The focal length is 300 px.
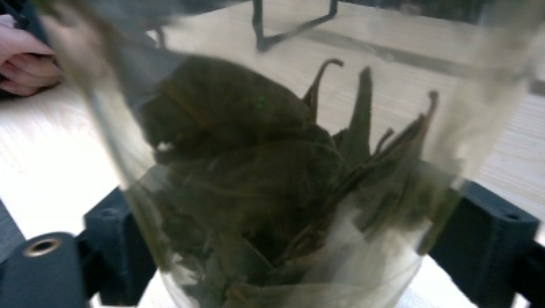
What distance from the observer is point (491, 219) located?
6.7cm

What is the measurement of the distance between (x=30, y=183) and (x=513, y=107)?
0.396m

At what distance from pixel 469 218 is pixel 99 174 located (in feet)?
0.689

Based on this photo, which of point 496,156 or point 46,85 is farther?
point 46,85

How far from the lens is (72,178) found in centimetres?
19.6

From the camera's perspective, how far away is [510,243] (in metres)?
0.066

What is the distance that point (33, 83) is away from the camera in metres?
0.270

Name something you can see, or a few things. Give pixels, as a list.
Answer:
- jar [271, 169]

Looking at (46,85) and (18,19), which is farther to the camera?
(46,85)

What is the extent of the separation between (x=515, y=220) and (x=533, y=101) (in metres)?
0.294

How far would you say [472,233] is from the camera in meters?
0.072

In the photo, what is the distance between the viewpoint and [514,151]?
0.728 feet

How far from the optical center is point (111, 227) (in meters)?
0.063

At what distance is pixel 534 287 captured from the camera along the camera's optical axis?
6.3 cm

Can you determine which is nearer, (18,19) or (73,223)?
(73,223)

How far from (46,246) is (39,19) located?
0.251 metres

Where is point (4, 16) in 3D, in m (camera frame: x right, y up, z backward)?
(-0.216, 0.111, -0.230)

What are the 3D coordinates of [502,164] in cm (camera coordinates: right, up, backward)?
(16.3, -0.7, -21.1)
